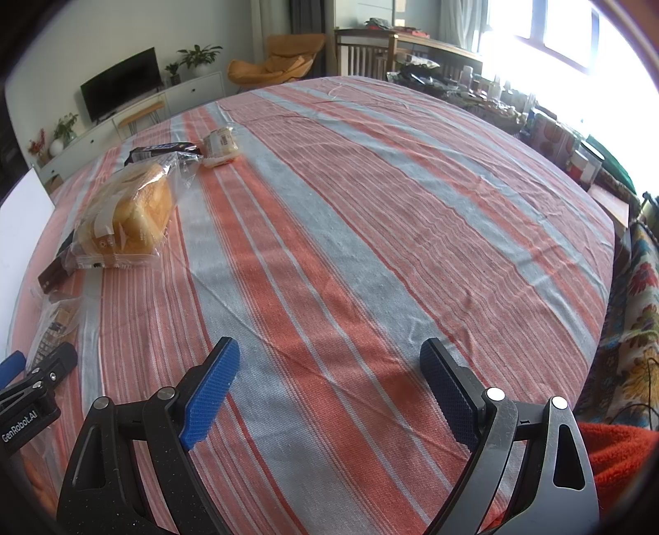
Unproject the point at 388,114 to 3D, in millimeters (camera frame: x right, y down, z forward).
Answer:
(93, -234, 316)

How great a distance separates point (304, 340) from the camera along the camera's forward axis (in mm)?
121

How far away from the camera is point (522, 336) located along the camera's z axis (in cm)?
11.4

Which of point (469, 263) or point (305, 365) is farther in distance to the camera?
point (469, 263)

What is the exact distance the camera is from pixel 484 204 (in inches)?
7.31

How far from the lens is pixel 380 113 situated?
0.317 meters

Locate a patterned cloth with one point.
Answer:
[639, 329]

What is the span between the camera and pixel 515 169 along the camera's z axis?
0.234m

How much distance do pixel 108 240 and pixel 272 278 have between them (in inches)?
4.76

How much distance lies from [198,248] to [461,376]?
16.9cm

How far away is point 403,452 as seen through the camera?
8.6cm

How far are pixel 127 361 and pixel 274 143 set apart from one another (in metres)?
0.252

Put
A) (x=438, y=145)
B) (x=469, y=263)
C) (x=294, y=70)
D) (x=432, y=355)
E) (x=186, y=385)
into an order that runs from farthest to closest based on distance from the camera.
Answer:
(x=294, y=70) > (x=438, y=145) > (x=469, y=263) > (x=432, y=355) > (x=186, y=385)

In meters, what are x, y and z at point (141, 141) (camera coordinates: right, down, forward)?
(-0.343, -0.243, 0.333)

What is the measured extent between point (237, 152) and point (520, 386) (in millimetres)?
297

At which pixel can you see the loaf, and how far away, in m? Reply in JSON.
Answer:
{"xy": [128, 214], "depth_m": 0.127}

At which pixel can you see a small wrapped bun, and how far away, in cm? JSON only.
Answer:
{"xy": [220, 144], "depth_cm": 23.0}

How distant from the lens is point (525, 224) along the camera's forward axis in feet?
0.567

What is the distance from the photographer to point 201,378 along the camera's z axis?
7.7 cm
